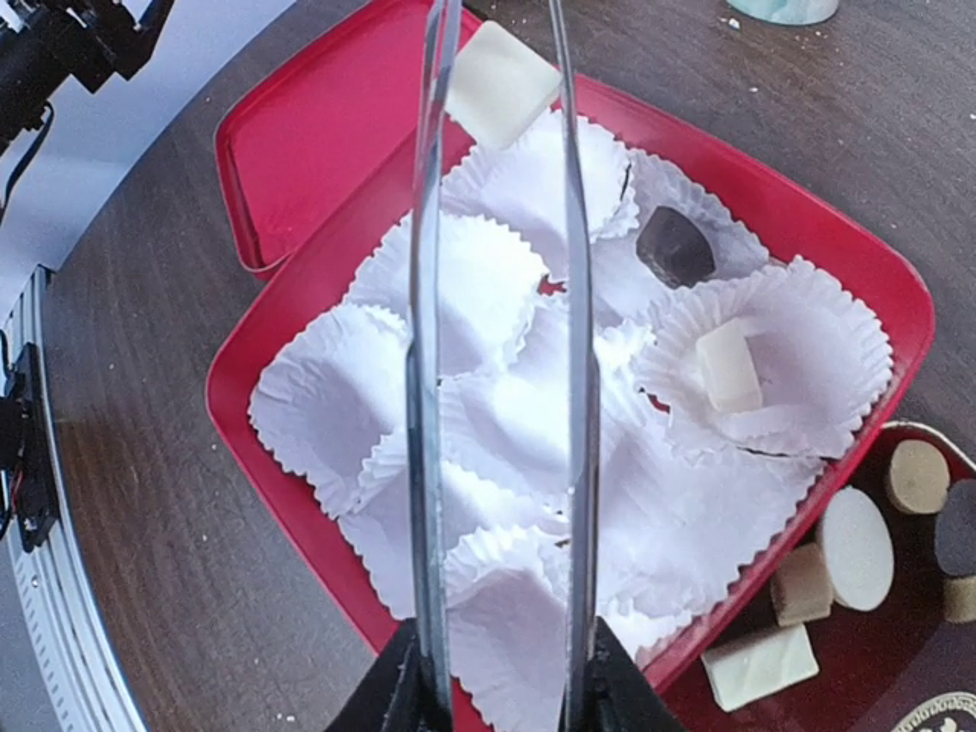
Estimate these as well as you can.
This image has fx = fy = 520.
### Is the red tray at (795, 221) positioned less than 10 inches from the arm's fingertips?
yes

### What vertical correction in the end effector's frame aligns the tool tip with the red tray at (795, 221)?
2.8 inches up

